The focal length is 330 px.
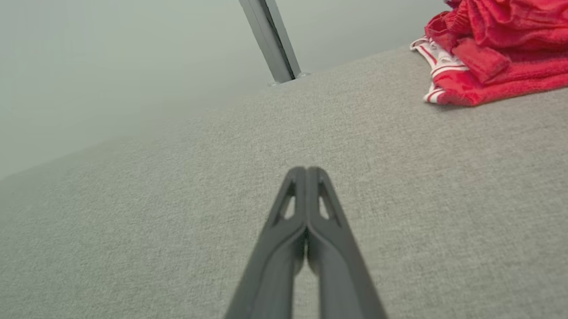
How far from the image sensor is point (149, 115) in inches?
32.23

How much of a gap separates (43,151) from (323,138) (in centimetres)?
93.5

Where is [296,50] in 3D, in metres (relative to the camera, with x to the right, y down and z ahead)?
(0.025, -0.231, 0.690)

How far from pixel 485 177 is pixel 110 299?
26.6 centimetres

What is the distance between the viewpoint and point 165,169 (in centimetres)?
34.5

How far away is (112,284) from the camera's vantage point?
9.74 inches

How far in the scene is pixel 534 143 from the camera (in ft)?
0.664

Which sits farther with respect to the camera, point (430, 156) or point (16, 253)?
point (16, 253)

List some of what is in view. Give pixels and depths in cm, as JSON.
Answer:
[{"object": "red garment", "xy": [546, 32], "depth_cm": 22.5}]

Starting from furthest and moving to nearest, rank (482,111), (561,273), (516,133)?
(482,111) → (516,133) → (561,273)

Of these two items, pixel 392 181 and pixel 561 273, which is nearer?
pixel 561 273

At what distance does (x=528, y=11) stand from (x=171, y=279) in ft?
1.046

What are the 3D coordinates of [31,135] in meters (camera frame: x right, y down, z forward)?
(-0.656, -0.064, 0.891)

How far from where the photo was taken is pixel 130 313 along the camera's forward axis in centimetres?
22.2

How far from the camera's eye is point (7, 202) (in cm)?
46.0

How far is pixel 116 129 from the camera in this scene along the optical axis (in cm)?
85.4

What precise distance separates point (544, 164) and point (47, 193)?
1.662ft

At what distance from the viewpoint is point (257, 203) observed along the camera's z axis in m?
0.252
